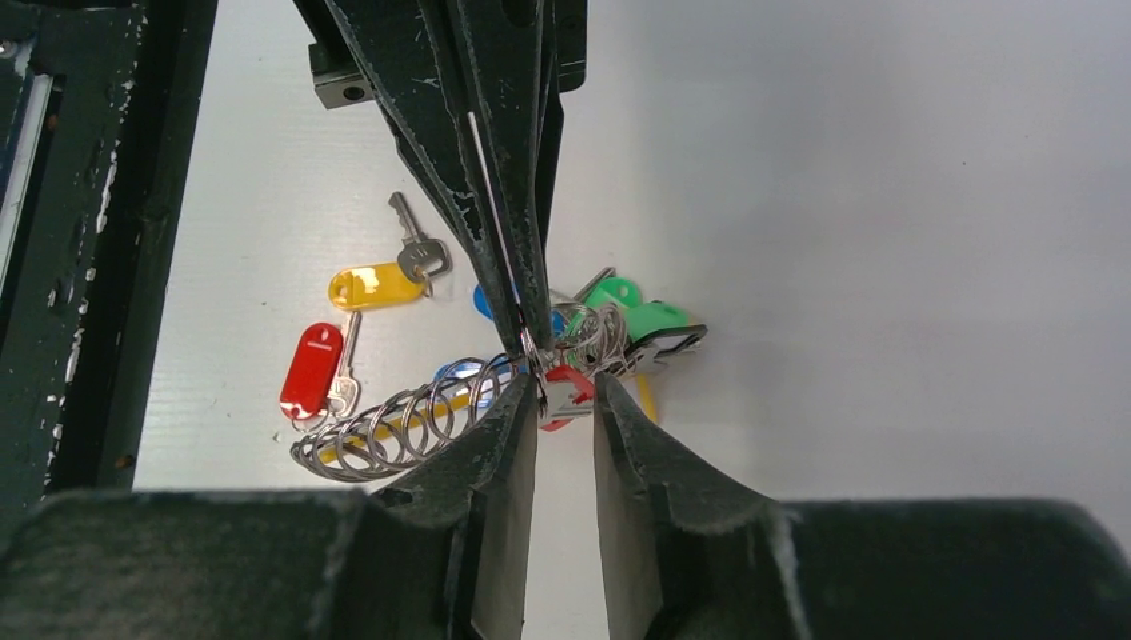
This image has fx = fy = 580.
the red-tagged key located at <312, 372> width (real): 2.3 centimetres
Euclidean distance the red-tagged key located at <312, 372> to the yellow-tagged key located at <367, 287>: 4.9 centimetres
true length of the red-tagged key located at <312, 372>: 4.8 centimetres
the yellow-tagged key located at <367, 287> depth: 28.7 centimetres
